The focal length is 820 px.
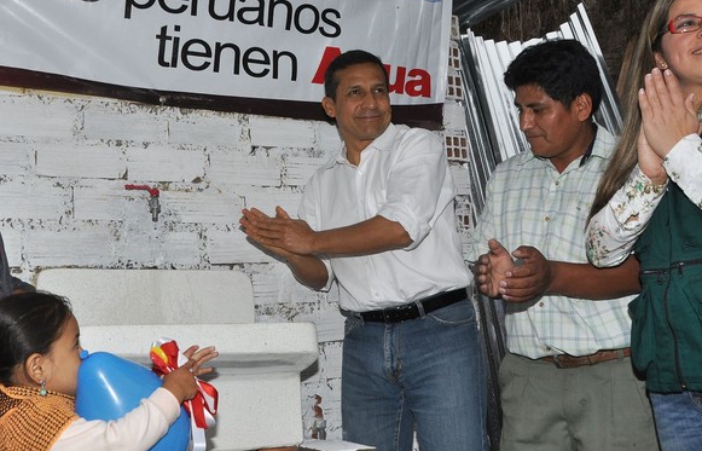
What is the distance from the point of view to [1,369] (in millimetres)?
1801

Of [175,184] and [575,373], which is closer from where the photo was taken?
[575,373]

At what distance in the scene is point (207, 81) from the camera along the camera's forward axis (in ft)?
10.6

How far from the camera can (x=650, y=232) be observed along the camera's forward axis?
1.89 m

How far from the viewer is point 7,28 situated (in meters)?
2.82

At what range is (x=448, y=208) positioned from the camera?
2.93 metres

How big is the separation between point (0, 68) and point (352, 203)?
4.39 ft

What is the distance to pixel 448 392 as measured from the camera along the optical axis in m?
2.64

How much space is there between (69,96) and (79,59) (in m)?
0.14

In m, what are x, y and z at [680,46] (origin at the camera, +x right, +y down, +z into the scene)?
(0.74, -0.40, 1.86)

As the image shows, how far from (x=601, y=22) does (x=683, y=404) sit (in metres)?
4.08

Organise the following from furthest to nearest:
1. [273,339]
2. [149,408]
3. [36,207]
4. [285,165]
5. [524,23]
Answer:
[524,23]
[285,165]
[36,207]
[273,339]
[149,408]

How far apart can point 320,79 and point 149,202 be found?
91 centimetres

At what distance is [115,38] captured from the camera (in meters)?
3.02

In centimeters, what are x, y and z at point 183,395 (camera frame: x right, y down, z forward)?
(-38, 38, 182)

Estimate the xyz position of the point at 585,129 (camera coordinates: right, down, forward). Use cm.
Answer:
(77, -32, 274)

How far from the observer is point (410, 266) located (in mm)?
2748

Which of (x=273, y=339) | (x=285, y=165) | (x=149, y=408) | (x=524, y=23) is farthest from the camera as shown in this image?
(x=524, y=23)

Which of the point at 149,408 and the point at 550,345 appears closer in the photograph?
the point at 149,408

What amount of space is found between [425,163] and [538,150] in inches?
14.6

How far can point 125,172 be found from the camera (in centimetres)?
309

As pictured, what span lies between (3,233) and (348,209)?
1.23 meters

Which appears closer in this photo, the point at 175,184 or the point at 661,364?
the point at 661,364
